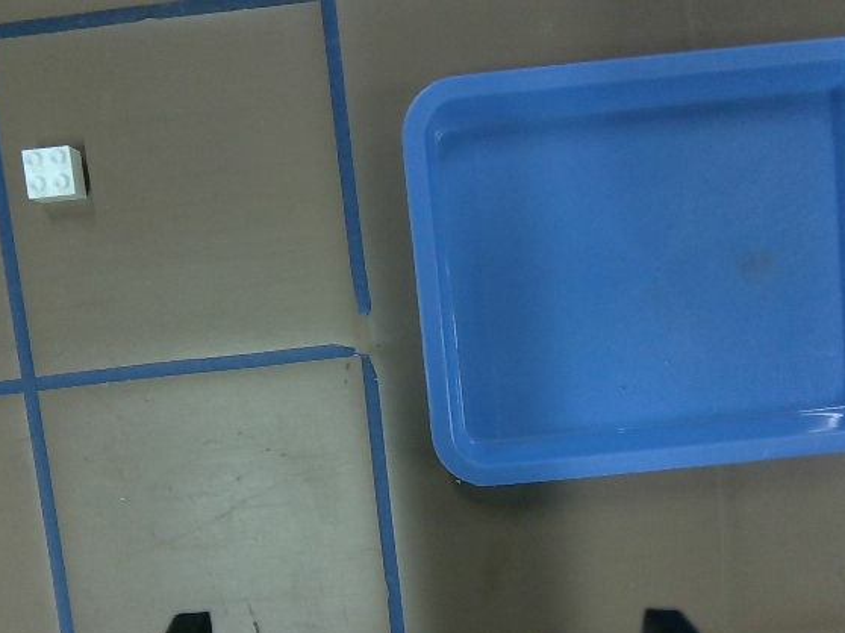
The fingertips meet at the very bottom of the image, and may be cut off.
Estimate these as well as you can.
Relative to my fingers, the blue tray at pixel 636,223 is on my right.
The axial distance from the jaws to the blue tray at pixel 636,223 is 0.337 metres.
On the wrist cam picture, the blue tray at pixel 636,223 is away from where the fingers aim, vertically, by 0.118 metres up.
